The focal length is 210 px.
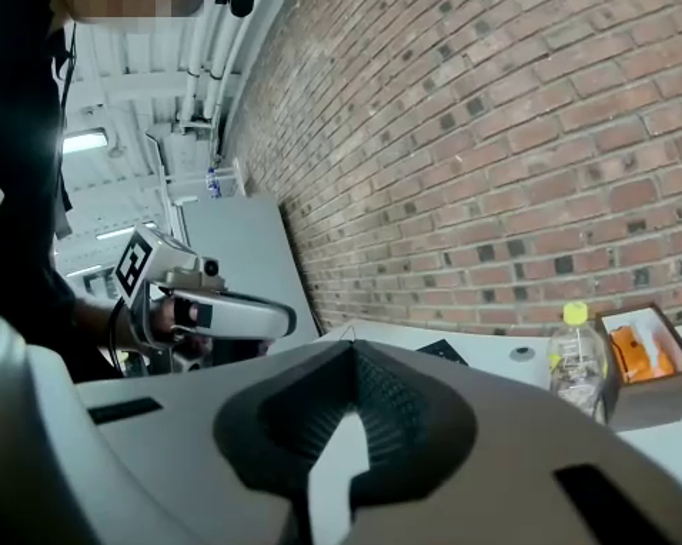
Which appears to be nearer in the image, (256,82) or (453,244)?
(453,244)

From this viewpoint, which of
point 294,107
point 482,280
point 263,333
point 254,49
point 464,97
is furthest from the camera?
point 254,49

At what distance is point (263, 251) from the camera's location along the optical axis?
3.609 feet

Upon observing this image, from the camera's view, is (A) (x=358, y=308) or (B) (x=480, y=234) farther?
(A) (x=358, y=308)

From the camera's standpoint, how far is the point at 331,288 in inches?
44.32

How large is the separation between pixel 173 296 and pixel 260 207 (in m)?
1.047

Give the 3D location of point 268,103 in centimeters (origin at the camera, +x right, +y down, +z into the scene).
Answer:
(-47.3, -102.8, 106.0)

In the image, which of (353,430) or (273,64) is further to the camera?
(273,64)

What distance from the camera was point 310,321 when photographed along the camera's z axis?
1222 mm

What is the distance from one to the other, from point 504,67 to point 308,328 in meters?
1.329

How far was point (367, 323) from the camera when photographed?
0.941m

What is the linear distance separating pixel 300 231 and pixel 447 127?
93.0 cm

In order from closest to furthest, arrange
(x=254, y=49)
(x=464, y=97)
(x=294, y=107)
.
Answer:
(x=464, y=97) → (x=294, y=107) → (x=254, y=49)

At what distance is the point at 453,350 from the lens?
0.502 m

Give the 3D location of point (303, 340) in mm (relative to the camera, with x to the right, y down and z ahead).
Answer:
(-210, 377, 1190)

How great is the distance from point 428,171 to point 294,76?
35.18 inches

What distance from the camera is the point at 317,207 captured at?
3.249 ft

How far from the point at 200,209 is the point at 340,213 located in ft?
2.265

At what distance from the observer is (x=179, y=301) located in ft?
0.542

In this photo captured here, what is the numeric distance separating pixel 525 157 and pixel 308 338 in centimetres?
122.2

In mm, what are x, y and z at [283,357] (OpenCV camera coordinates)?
(-27, 40, 99)

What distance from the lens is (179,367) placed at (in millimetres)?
172

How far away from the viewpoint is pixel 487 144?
0.375 metres
